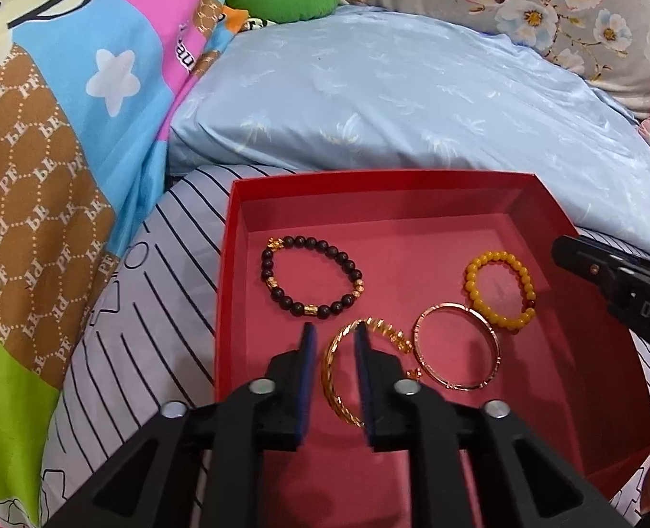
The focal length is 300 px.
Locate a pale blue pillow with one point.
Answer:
[382,101]

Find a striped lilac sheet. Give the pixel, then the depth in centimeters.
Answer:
(142,302), 17.6 centimeters

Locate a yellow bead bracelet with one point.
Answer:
(498, 256)

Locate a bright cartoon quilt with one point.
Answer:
(48, 133)

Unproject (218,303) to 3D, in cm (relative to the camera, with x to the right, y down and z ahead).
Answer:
(-4.8, 1.8, 12.7)

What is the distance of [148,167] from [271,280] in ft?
0.593

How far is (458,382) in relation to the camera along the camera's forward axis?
0.150m

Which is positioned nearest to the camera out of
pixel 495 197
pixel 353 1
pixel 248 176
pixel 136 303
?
pixel 136 303

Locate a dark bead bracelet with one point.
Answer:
(315, 243)

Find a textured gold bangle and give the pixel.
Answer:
[329,373]

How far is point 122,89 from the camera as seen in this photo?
0.174m

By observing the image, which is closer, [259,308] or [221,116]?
[259,308]

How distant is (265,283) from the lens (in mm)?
186

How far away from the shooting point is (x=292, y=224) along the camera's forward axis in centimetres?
20.7

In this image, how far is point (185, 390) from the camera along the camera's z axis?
0.146m

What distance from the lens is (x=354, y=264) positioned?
7.50 inches

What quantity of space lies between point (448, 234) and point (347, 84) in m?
0.208

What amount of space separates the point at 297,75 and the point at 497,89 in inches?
12.36

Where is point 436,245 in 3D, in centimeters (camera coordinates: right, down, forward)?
(8.2, -1.3, 20.7)

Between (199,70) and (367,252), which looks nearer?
(367,252)

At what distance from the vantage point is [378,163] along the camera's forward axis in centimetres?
23.8

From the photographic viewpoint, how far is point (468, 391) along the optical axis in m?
0.147

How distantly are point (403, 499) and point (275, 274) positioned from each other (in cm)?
15.8
